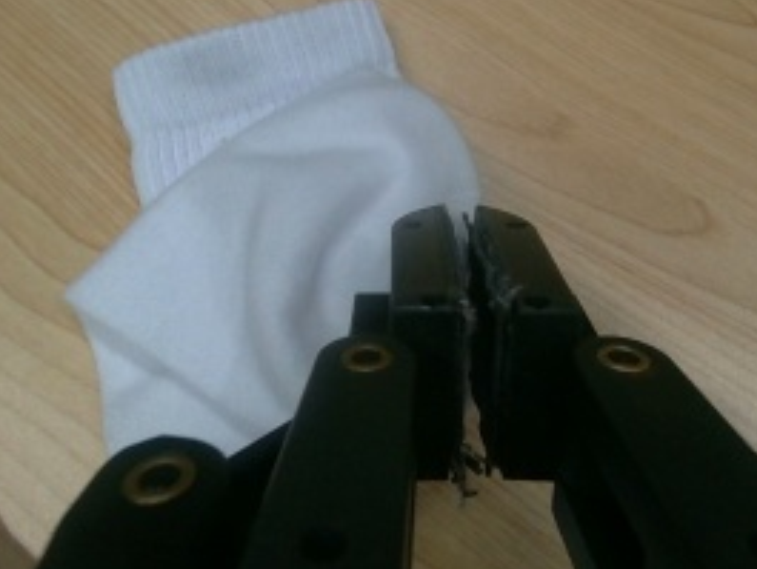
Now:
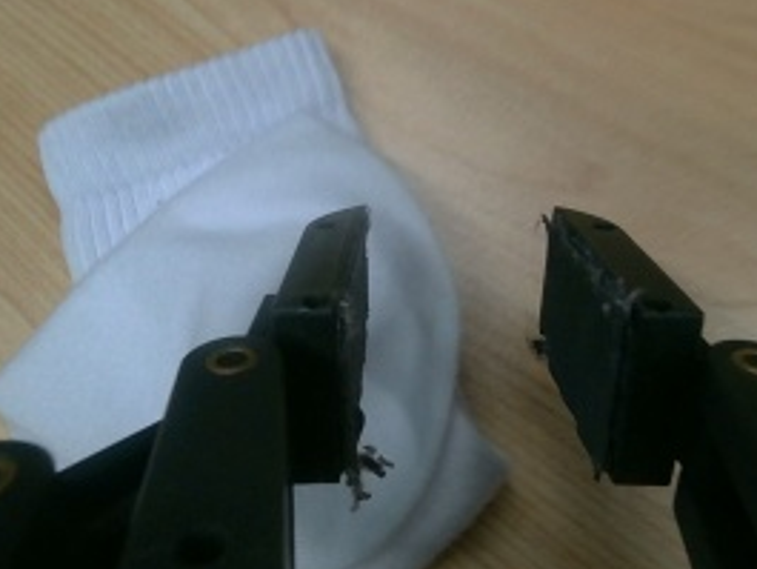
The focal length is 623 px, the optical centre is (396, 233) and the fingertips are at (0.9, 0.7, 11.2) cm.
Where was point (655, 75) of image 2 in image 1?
[617, 46]
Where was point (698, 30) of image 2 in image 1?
[653, 12]
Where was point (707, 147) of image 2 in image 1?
[656, 106]
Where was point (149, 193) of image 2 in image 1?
[214, 130]
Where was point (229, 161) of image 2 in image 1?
[291, 108]
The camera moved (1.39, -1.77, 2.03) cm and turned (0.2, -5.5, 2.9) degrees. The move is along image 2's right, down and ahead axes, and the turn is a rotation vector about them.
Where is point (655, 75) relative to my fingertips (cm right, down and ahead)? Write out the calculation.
In image 1: (617, 46)
Lens distortion: small
With the camera's turn undone = (617, 46) rotated by (-0.2, 5.5, -2.9) degrees = (676, 28)
Shift in y = 28 - 75 = -47 px
Pixels from centre = 28 - 233 = -205 px
Depth = (focal length * move down - pixels from centre * move ahead) / shift = (623 * (-1.77) - (-205) * 2.03) / (-47) = (-1102.71 - (-416.15)) / (-47) = -686.56 / (-47) = 14.6 cm
Right of the camera = (x - centre x) * depth / focal length = (655 - 396) * 14.6 / 623 = 6.1 cm
Down from the camera = (y - centre y) * depth / focal length = (75 - 233) * 14.6 / 623 = -3.7 cm
From the fingertips = (right, down, depth) - fingertips = (6.1, -3.7, 14.6) - (0.9, 0.7, 11.2) = (5.2, -4.4, 3.4) cm
Between the fingers? no
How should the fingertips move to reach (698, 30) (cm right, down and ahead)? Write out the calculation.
In image 1: (653, 12)
Lens distortion: small
With the camera's turn undone = (653, 12) rotated by (-0.2, 5.5, -2.9) degrees = (713, -10)
Shift in y = -10 - 30 = -40 px
Pixels from centre = -10 - 233 = -243 px
Depth = (focal length * move down - pixels from centre * move ahead) / shift = (623 * (-1.77) - (-243) * 2.03) / (-40) = (-1102.71 - (-493.29)) / (-40) = -609.42 / (-40) = 15.2 cm
Right of the camera = (x - centre x) * depth / focal length = (698 - 396) * 15.2 / 623 = 7.4 cm
Down from the camera = (y - centre y) * depth / focal length = (30 - 233) * 15.2 / 623 = -5.0 cm
From the fingertips = (right, down, depth) - fingertips = (7.4, -5.0, 15.2) - (0.9, 0.7, 11.2) = (6.5, -5.7, 4.0) cm
Between the fingers? no
